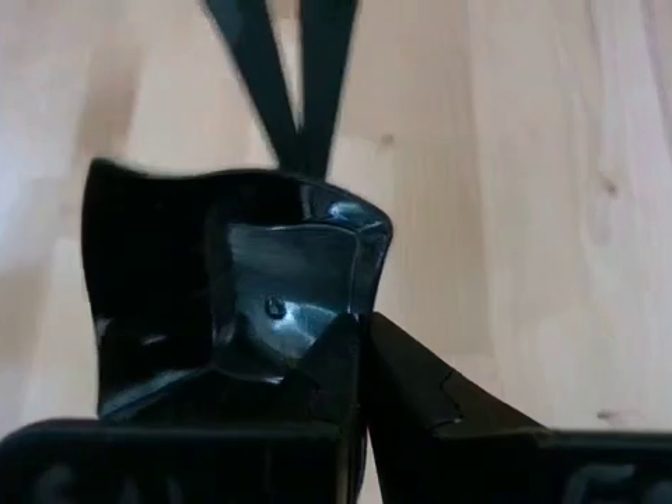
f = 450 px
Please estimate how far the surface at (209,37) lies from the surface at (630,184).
290 mm

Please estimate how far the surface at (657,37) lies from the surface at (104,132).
358 mm

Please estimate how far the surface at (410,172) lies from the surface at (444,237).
44 mm

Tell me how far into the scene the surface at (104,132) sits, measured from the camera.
323 mm

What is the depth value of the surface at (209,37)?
332 mm

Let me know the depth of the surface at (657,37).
266 mm

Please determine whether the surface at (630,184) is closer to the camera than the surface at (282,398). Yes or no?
No

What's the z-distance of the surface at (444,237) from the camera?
252 mm

